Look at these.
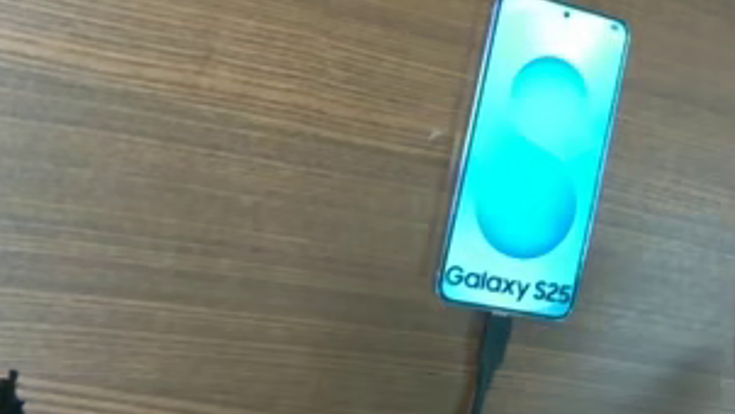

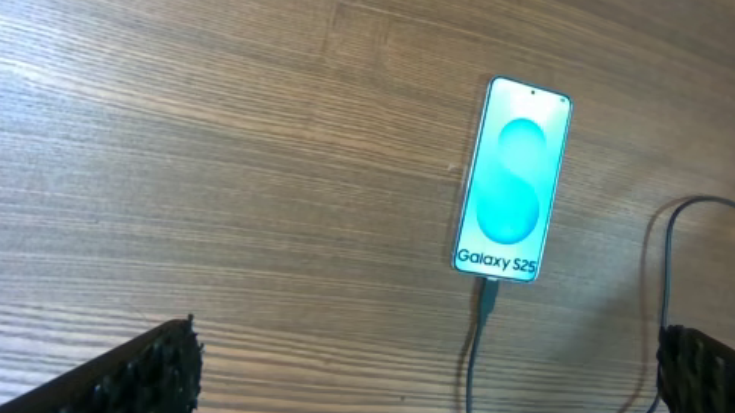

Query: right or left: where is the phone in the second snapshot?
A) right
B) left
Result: A
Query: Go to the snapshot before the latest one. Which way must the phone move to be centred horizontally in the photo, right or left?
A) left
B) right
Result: A
